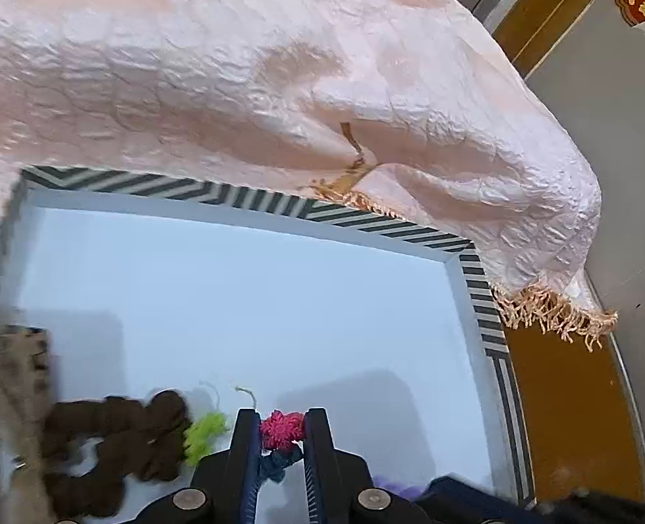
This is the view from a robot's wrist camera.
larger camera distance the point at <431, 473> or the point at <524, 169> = The point at <524, 169>
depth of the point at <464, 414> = 0.27m
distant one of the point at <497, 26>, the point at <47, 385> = The point at <497, 26>
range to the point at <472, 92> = 0.31m
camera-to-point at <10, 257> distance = 0.17m
